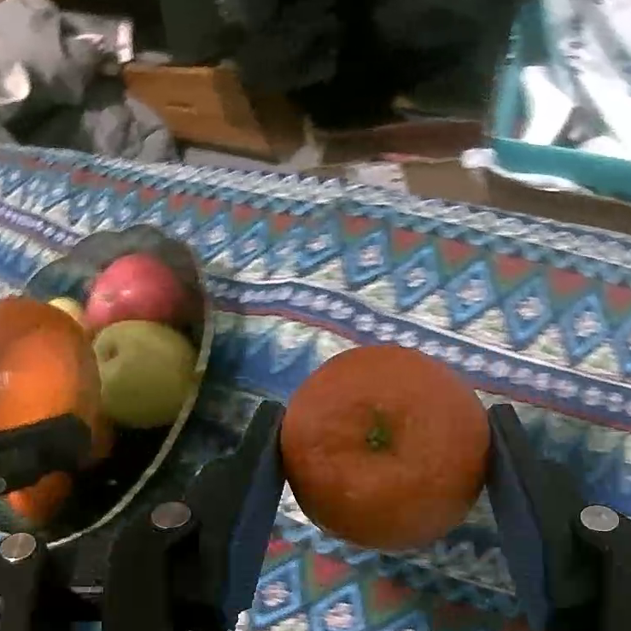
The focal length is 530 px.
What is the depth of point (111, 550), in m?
0.06
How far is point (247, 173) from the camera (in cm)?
42.3
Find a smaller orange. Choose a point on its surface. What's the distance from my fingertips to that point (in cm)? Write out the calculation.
Where the fingertips would meet: at (387, 431), depth: about 12.9 cm
Smaller orange: at (384, 444), depth: about 9.4 cm
Forward = object depth - fingertip depth = 9.4 - 12.9 = -3.5 cm
Right of the fingertips: about -0.1 cm
Down from the fingertips: about -0.7 cm
Total distance = sqrt(forward^2 + right^2 + down^2) = sqrt((-3.5)^2 + (-0.1)^2 + (-0.7)^2) = 3.6 cm
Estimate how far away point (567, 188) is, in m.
0.43
